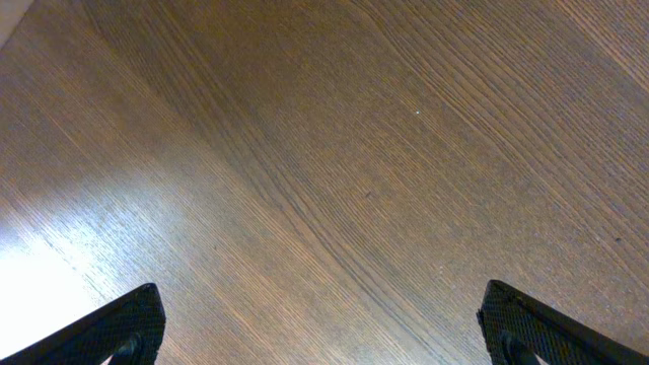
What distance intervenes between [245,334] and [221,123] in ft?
0.66

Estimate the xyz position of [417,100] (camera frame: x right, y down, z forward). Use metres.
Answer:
(0.076, -0.069, 0.275)

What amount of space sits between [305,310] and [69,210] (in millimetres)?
261

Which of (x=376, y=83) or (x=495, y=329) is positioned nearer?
(x=495, y=329)

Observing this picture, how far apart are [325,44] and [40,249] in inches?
14.15

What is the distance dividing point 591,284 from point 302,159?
0.851 ft

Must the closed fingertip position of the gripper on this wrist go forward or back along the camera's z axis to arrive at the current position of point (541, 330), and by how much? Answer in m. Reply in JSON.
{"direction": "back", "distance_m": 0.025}

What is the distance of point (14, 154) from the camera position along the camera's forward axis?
0.34 m

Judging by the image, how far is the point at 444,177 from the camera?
276 millimetres

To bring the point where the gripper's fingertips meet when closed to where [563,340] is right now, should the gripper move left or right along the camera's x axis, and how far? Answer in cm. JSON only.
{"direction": "right", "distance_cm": 4.8}

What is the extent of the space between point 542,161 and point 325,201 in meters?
0.18

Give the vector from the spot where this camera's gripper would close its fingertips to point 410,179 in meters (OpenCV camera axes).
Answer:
(0.072, -0.037, 0.185)

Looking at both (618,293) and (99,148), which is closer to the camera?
(618,293)

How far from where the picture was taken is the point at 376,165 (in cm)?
28.3

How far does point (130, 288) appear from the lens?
0.33 meters

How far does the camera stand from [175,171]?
0.31 metres

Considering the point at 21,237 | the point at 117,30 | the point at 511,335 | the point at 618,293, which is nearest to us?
the point at 511,335

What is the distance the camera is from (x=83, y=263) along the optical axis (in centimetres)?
33.5

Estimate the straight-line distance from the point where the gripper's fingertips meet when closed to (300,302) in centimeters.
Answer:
22.2

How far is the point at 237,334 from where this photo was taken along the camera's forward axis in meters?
0.32

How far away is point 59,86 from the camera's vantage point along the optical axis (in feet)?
1.06

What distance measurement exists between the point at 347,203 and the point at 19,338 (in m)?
0.39

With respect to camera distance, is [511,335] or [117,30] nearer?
[511,335]

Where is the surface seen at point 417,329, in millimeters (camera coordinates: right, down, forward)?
(80, 128, 289)

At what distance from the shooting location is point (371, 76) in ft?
0.91

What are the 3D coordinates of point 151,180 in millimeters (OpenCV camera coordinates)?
(-169, -2, 317)

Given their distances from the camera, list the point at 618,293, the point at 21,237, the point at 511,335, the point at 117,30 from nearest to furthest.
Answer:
the point at 511,335, the point at 618,293, the point at 117,30, the point at 21,237
